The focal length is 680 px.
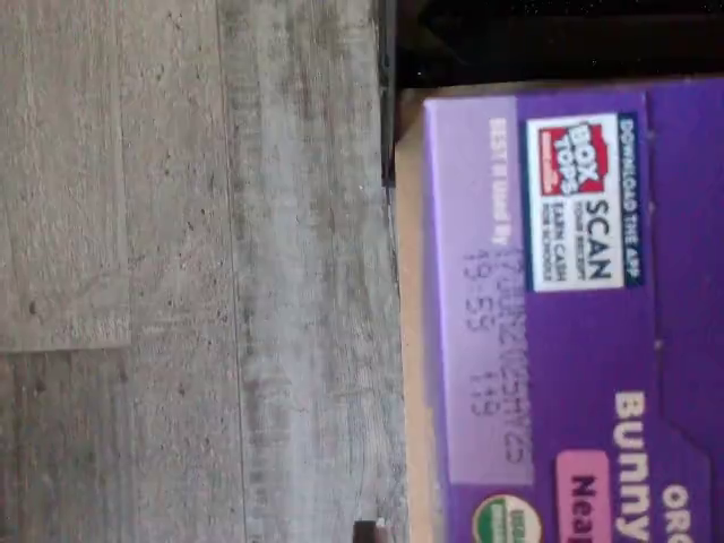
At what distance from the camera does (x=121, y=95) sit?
0.375m

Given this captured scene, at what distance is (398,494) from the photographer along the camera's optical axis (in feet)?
1.222

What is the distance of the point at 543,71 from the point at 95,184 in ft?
0.800

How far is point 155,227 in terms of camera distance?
374 mm

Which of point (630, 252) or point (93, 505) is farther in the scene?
point (93, 505)

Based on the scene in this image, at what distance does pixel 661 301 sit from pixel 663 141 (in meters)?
0.022

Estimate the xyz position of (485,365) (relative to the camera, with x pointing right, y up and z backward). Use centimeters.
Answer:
(1.7, -1.2, -9.9)

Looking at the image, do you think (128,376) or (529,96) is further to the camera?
(128,376)

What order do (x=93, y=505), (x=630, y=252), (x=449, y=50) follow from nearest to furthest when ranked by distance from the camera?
(x=630, y=252) < (x=449, y=50) < (x=93, y=505)

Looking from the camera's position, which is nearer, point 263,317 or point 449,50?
point 449,50

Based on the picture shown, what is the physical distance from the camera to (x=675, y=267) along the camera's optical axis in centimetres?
9.6

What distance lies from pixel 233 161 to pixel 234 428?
14.6 centimetres

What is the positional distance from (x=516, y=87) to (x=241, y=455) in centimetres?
23.5

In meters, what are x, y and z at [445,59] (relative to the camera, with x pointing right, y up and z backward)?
(0.029, 0.088, -0.267)

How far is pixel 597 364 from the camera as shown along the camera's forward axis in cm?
9.7

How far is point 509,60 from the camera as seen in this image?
0.259m

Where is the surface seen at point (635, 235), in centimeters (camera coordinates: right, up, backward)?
(3.7, 0.7, -9.7)

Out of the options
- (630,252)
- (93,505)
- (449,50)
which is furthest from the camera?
(93,505)

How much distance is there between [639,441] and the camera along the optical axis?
3.81 inches

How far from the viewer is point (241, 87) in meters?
0.375

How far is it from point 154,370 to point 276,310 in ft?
0.242

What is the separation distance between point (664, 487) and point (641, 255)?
33 millimetres

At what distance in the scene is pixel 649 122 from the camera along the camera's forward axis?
96 mm
